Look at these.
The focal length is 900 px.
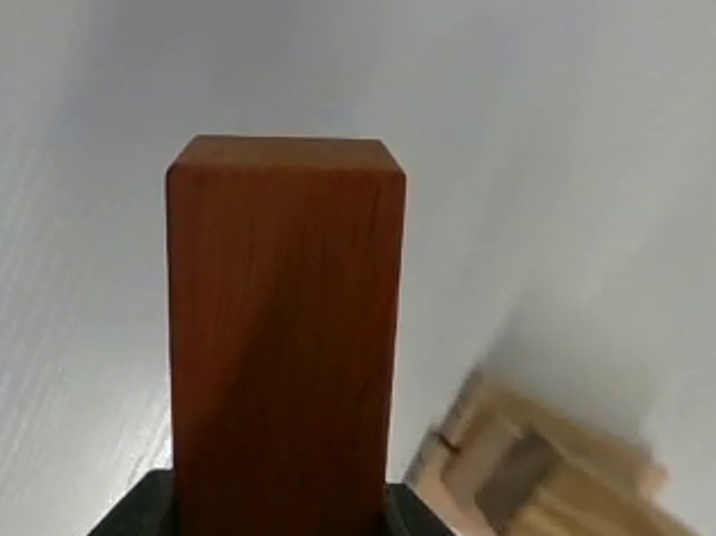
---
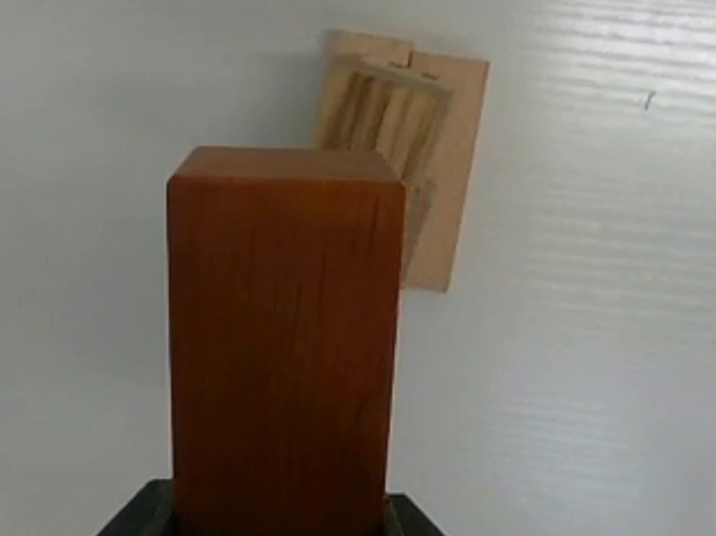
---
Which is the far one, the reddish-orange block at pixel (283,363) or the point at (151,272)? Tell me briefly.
The point at (151,272) is the more distant one.
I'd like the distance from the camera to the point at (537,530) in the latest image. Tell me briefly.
Its depth is about 0.336m.
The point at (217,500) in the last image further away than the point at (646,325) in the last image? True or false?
False.
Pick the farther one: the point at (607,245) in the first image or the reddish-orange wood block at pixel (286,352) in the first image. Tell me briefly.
Looks like the point at (607,245) in the first image.
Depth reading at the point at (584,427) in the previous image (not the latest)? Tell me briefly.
Depth: 0.306m.
